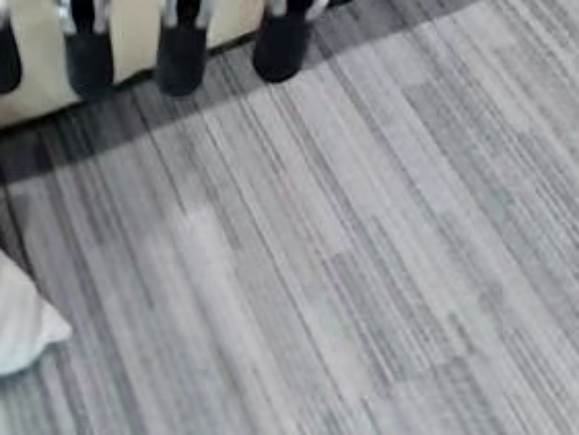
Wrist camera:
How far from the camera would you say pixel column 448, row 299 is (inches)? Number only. 26.3
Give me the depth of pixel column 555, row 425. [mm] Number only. 634
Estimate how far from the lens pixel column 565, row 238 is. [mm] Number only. 698
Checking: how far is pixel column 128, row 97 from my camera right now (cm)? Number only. 72.7
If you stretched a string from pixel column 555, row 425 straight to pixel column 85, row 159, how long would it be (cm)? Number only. 51.1
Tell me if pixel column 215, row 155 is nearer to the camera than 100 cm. Yes.
